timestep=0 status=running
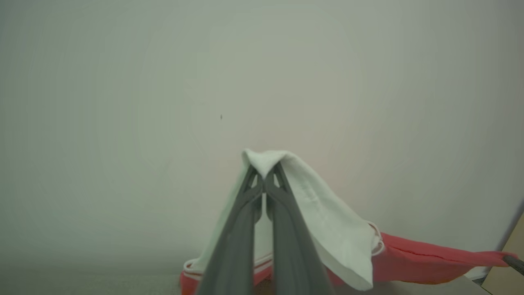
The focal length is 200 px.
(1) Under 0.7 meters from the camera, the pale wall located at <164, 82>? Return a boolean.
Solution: true
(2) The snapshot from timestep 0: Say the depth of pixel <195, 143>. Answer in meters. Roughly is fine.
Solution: roughly 0.40 meters
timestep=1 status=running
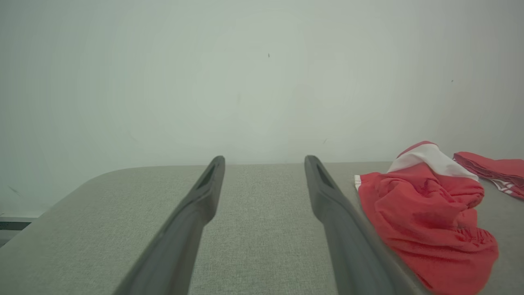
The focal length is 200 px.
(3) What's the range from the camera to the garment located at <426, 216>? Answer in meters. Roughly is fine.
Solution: roughly 0.20 meters
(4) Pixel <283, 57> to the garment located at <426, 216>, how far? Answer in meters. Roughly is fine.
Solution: roughly 0.47 meters
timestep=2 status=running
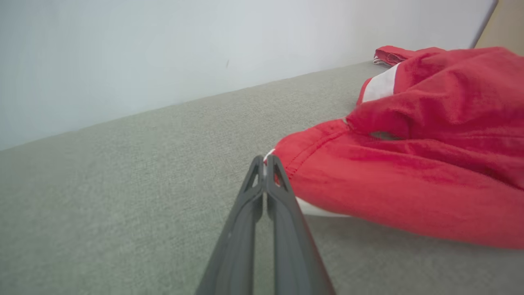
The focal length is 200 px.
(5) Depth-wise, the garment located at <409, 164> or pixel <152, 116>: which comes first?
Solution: the garment located at <409, 164>
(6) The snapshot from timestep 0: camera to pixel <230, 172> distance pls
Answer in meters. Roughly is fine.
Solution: roughly 0.43 meters
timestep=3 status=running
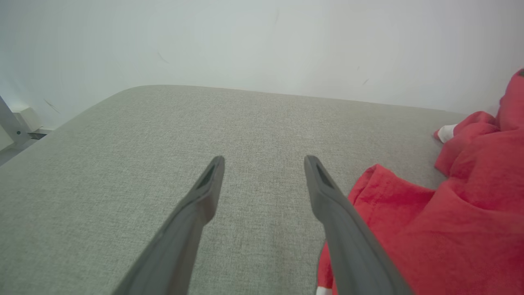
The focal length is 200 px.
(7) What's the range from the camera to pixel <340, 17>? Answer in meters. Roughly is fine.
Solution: roughly 0.46 meters
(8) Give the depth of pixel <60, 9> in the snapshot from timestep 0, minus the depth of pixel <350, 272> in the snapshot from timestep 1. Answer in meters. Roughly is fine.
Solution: 0.23 meters
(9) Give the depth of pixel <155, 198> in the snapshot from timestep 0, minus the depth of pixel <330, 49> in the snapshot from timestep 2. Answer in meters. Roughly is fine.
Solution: -0.16 meters
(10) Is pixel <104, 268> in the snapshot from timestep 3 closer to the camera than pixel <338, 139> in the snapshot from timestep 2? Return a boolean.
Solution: true
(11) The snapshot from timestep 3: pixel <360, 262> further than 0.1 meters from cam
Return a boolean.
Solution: false
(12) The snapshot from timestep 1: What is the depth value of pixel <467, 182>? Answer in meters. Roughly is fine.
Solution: roughly 0.23 meters
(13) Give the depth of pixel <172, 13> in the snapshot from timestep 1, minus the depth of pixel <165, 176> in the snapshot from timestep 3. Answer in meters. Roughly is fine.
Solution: 0.27 meters
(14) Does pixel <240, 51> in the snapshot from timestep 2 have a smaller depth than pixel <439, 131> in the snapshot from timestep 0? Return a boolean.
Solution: true
